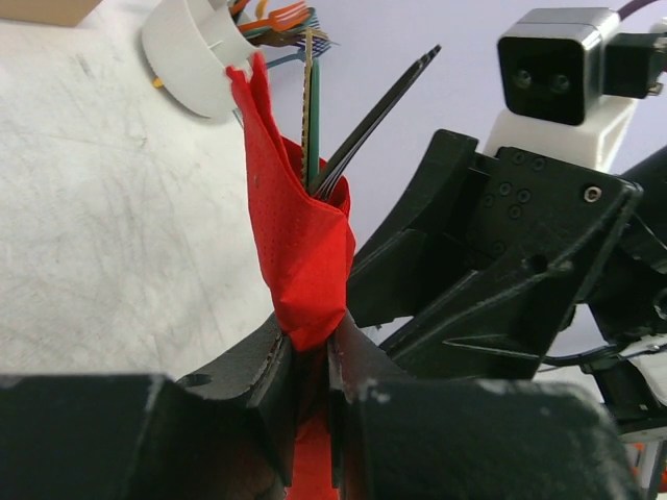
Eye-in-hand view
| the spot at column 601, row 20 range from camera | 157 mm |
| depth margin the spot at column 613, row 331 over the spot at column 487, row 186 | 55 mm |
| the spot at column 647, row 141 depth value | 562 mm |
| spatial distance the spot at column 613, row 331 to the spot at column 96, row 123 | 471 mm |
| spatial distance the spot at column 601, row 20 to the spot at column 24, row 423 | 208 mm |
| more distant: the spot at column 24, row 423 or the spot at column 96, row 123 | The spot at column 96, row 123 |
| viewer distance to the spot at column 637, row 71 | 160 mm |
